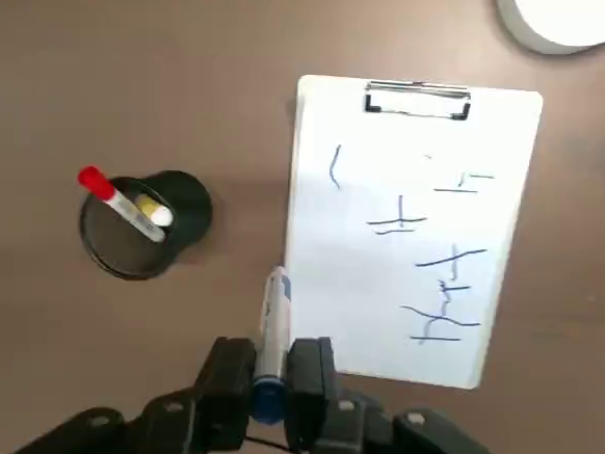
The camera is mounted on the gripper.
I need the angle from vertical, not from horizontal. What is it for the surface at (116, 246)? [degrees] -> 84
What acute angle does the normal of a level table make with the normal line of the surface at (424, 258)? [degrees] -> 0
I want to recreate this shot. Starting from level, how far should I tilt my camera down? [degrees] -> 75
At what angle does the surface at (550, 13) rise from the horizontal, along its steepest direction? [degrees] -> 4
